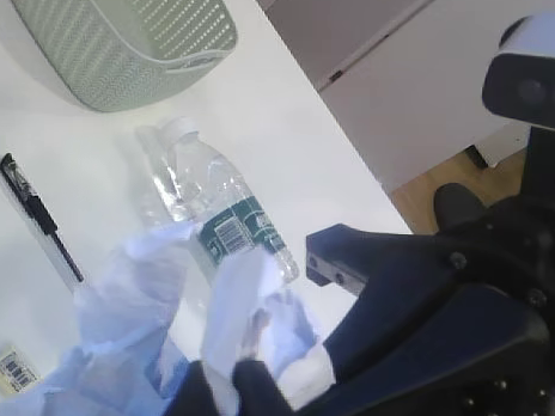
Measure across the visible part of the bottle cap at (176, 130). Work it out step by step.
Actual size ~ 3.4 cm
Endpoints: (161, 139), (194, 122)
Size in pixels = sqrt((194 - 161)**2 + (139 - 122)**2) = 37 px
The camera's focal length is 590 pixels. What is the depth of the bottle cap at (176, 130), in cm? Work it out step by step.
Distance from the camera = focal length * actual size / size in pixels = 590 * 3.4 / 37 = 54.2 cm
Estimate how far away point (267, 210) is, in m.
0.595
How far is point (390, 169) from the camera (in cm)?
166.4
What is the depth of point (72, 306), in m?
0.424
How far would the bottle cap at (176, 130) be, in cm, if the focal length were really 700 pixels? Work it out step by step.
Distance from the camera = focal length * actual size / size in pixels = 700 * 3.4 / 37 = 64.3 cm
